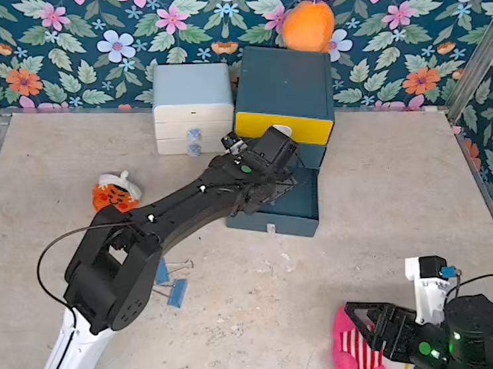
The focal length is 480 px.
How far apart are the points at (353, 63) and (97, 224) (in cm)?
82.9
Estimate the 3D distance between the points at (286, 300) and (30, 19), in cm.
79.7
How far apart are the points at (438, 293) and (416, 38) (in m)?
0.669
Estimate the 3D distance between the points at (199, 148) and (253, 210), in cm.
27.4
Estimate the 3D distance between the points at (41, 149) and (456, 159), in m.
0.985
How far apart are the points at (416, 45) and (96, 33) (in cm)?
73.9
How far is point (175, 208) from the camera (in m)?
0.616
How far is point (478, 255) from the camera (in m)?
0.984
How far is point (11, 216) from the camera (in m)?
1.037
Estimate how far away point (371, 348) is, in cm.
65.3
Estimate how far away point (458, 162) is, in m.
1.138
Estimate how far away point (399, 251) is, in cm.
98.8
